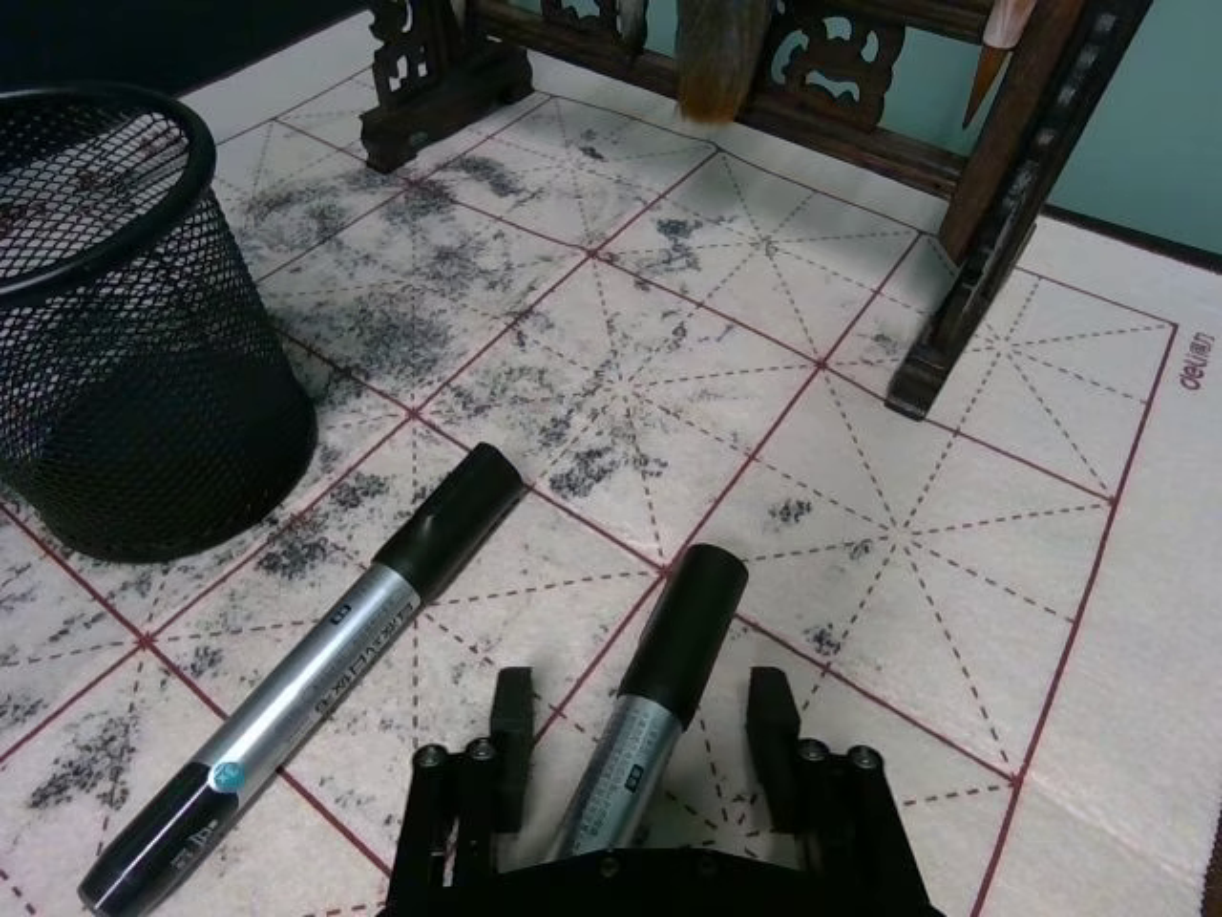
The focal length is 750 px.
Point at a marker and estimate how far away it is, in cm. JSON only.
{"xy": [180, 826], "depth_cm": 15.8}
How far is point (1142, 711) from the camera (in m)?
0.186
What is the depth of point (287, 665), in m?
0.180
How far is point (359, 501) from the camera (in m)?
0.226
